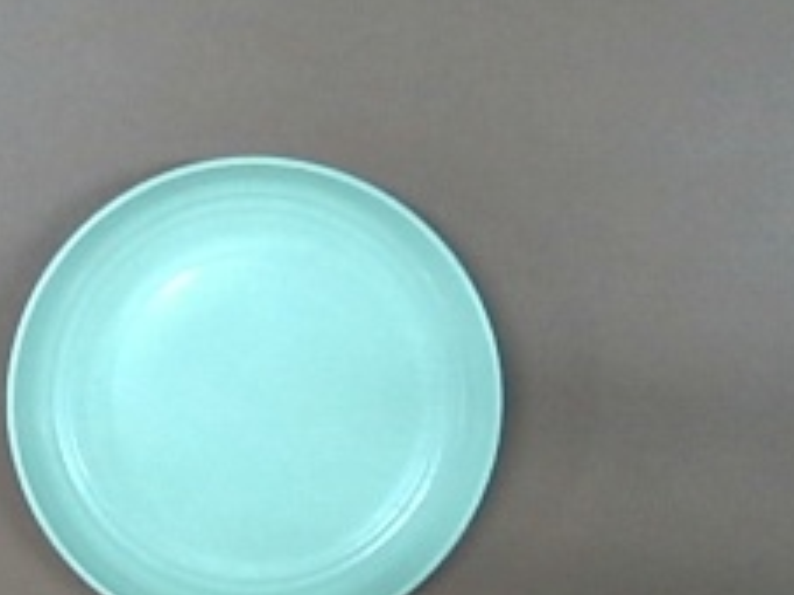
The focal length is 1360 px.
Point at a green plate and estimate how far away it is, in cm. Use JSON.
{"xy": [253, 362], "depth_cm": 56.6}
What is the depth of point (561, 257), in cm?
56.4
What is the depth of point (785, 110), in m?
0.555
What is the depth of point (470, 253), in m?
0.564
